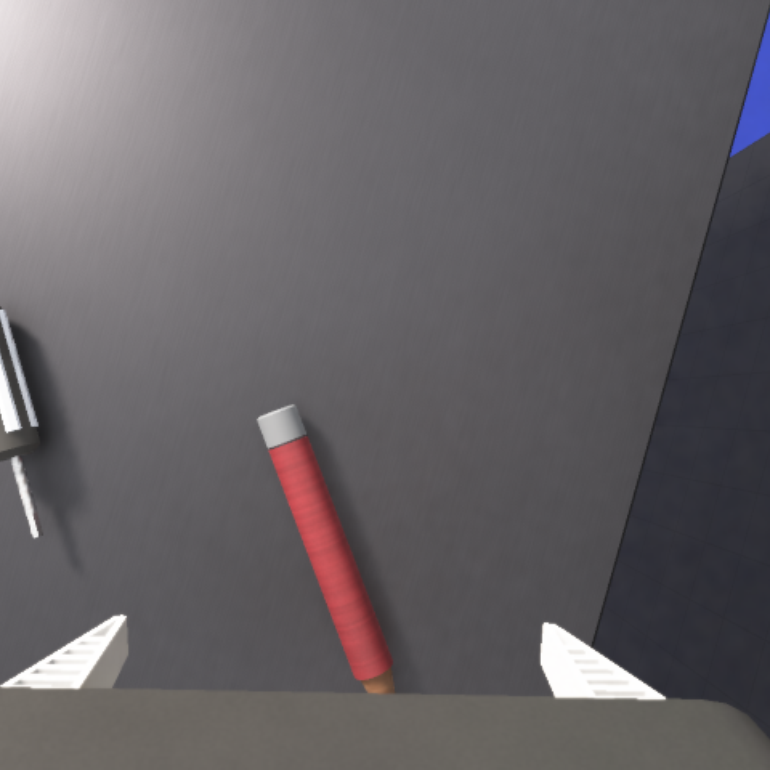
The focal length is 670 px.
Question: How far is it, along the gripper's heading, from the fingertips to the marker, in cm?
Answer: 10.9 centimetres.

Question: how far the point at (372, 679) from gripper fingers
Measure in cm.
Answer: 12.7 centimetres.

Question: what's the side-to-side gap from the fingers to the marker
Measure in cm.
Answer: 0.4 centimetres left.

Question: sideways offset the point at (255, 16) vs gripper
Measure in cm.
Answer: 3.7 centimetres left.

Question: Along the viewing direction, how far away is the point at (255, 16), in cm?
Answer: 30.2 centimetres.

